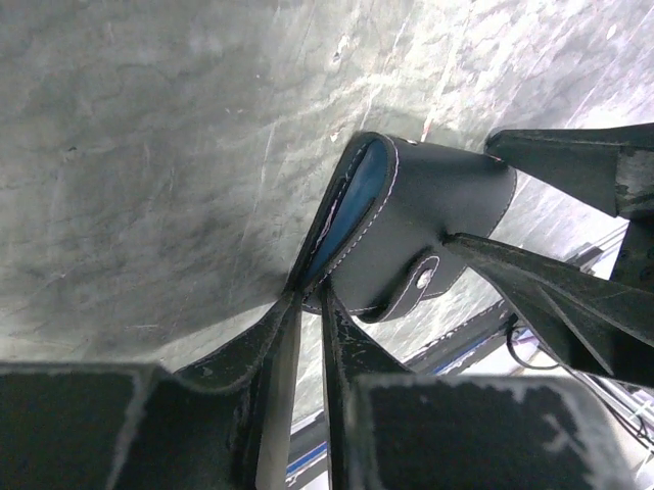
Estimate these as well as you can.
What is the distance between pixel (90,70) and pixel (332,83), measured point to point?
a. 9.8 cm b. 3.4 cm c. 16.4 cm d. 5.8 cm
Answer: d
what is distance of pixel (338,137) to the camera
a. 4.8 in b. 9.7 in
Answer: a
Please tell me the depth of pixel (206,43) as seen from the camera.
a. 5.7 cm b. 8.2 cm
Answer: b
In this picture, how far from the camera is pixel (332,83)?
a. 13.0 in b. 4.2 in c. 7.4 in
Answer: b
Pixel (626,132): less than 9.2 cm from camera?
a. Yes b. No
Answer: b
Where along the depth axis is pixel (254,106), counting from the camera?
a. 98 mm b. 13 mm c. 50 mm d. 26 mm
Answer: a
